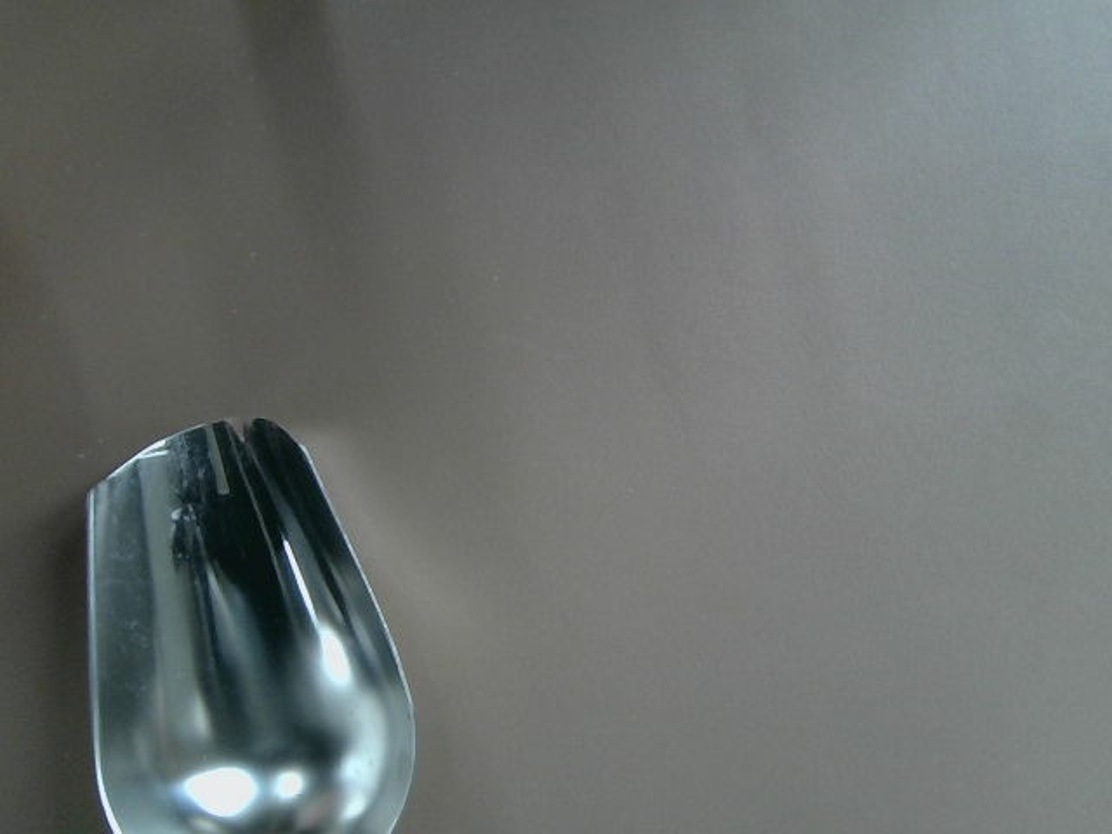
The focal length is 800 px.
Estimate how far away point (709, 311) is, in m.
0.274
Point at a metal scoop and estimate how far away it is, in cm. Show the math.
Location: (252, 708)
Edge pixels: (91, 631), (385, 625)
Size in the image = √((385 - 91)² + (631 - 625)²) = 294 px
Actual size ≈ 9.0 cm
Depth = focal length · actual size / size in the image = 800 · 9.0 / 294 = 24.5 cm
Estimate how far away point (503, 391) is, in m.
0.274
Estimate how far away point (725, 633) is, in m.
0.286
